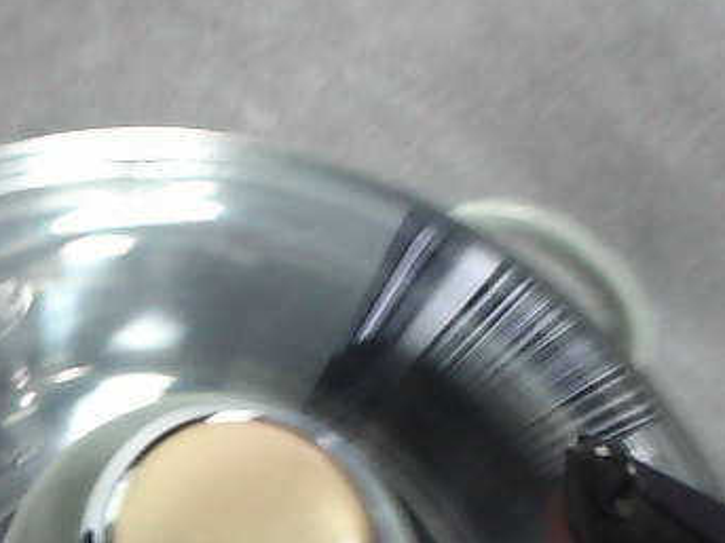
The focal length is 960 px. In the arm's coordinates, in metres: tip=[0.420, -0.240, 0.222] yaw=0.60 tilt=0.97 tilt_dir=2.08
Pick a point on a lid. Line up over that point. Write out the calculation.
Lid: pixel (237, 415)
Where the gripper would land: (230, 518)
Gap right in the picture ≈ 0.001 m
Gap up in the picture ≈ 0.017 m
Picture right, in the arm's axes = (cos(yaw), sin(yaw)) = (cos(0.60), sin(0.60)) = (0.825, 0.565)
Picture up, in the arm's axes = (-sin(yaw), cos(yaw)) = (-0.565, 0.825)
Move = gap right · picture right + gap up · picture up = 0.001 · (0.825, 0.565) + 0.017 · (-0.565, 0.825) = (-0.009, 0.015) m
Goal = tip + move = (0.420, -0.240) + (-0.009, 0.015) = (0.411, -0.225) m
Distance to move = √((-0.009)² + 0.015²) = 0.017 m
Already lined up (within 0.02 m)? 0.017 < 0.02, so yes
